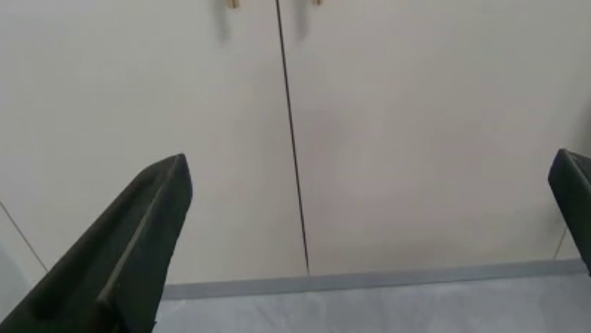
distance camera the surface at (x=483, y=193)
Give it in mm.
644 millimetres
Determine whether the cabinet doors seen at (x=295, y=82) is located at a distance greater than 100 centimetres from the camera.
no
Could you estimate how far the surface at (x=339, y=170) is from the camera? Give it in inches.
24.2 inches
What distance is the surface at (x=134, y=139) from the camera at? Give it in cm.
57.8 centimetres
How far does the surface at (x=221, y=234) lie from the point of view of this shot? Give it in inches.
26.8 inches
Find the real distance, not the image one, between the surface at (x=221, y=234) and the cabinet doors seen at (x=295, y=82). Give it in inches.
10.3 inches
